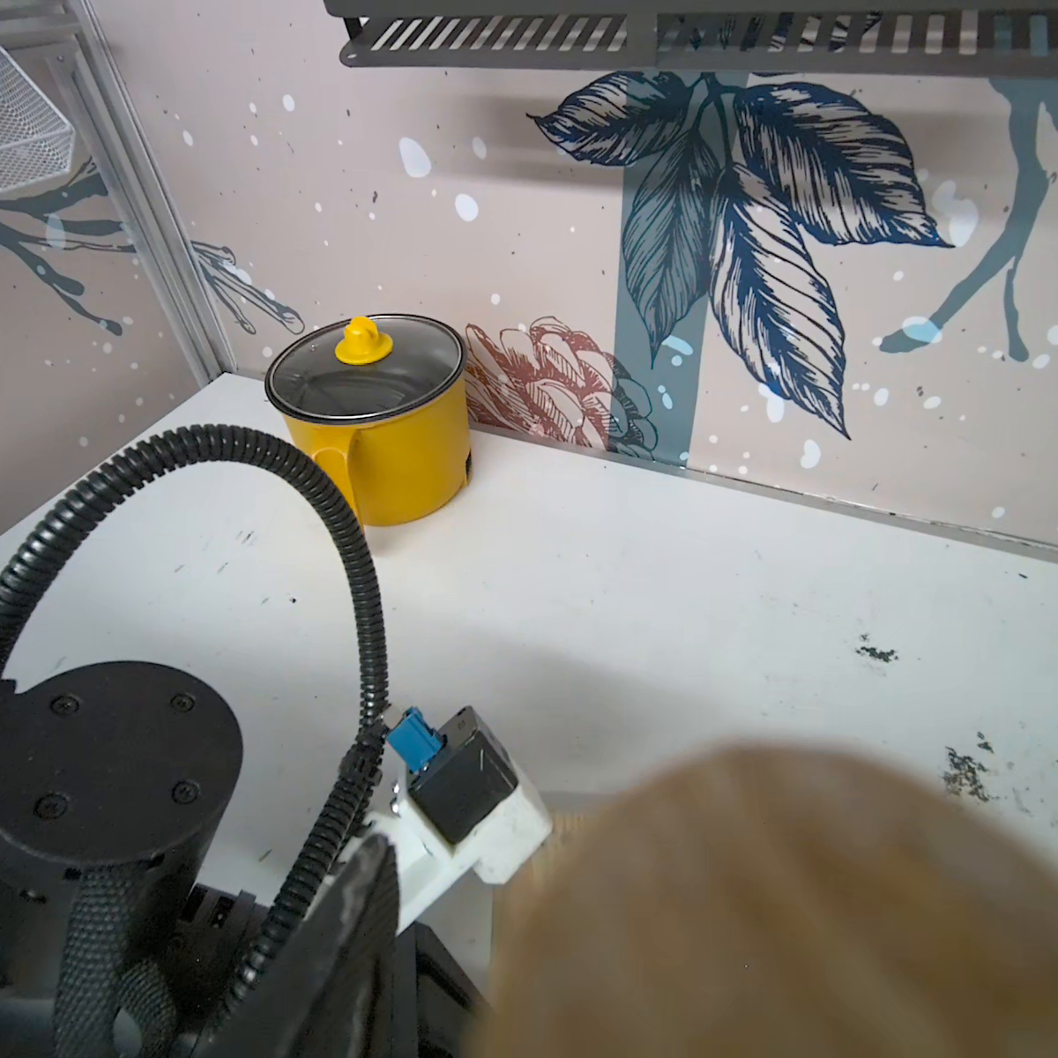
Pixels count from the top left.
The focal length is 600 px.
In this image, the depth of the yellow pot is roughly 49cm.
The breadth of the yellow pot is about 15cm.
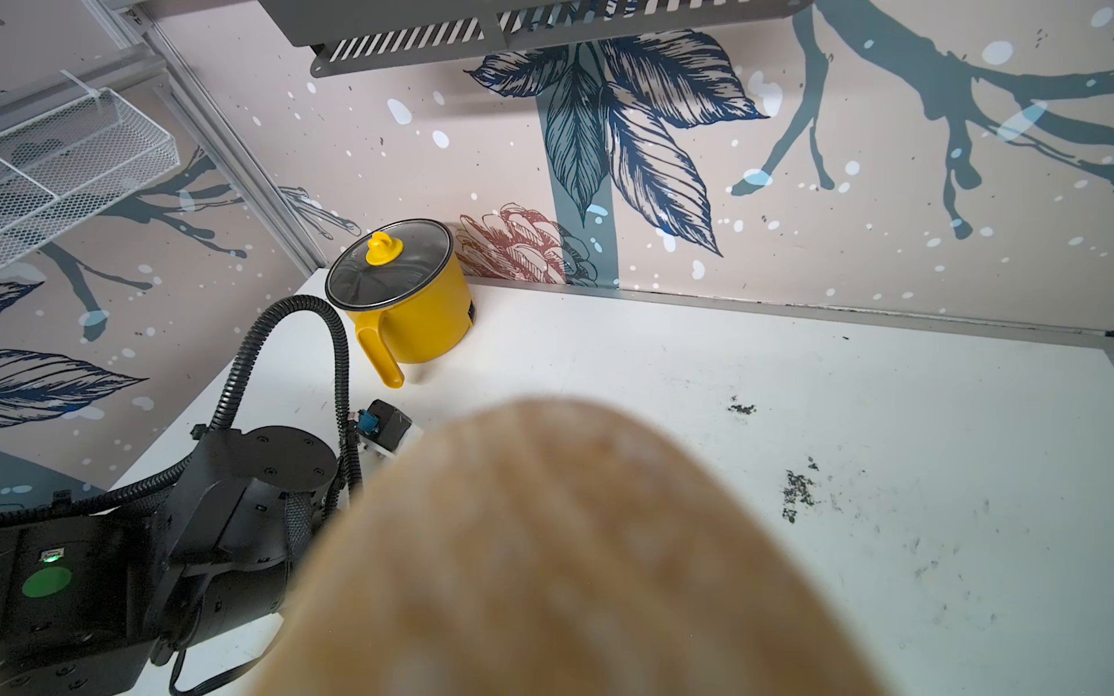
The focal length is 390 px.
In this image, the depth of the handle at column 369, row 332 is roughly 46cm.
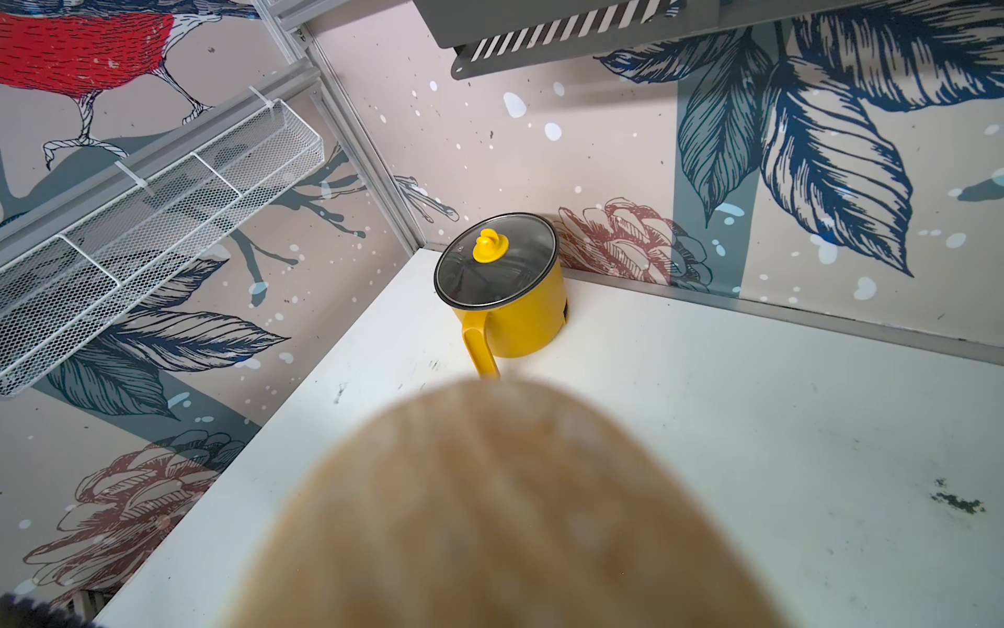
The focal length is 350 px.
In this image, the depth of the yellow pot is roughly 43cm.
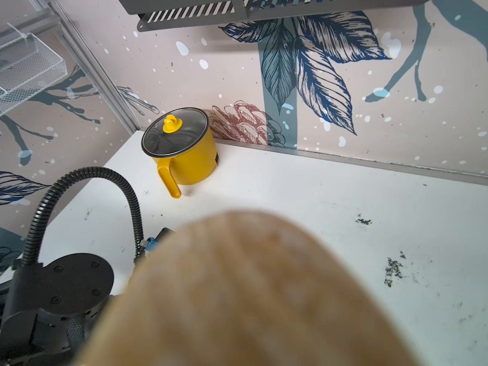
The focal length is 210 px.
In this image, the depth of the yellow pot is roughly 47cm.
